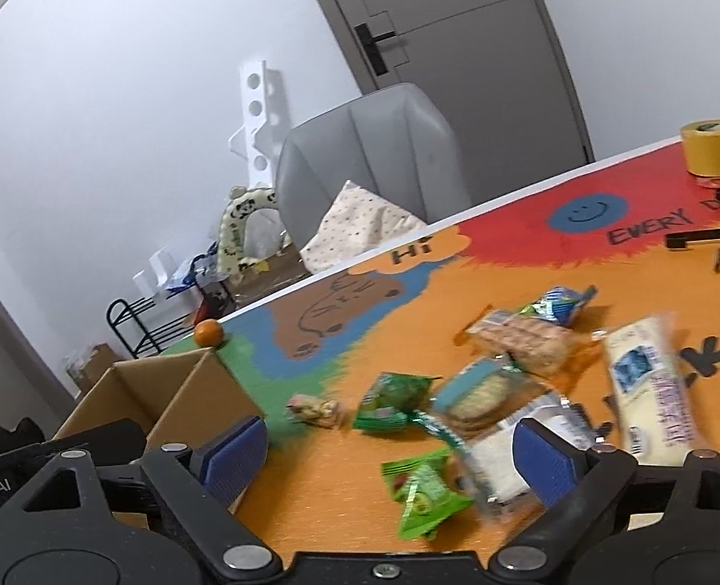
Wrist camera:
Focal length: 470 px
Depth reading at the spot at pixel (173,261) (meters)?
2.22
Tell me the distance from the viewpoint to the spot at pixel (78,325). Report lengths in meters.
2.43
How much distance lies between the spot at pixel (78,325) and the spot at pixel (656,78), point to point (meters)?
2.99
How far away from the viewer does the spot at pixel (656,78) sit (meters)?
1.05
What's the depth to the spot at pixel (520,1) (meters)?
1.60
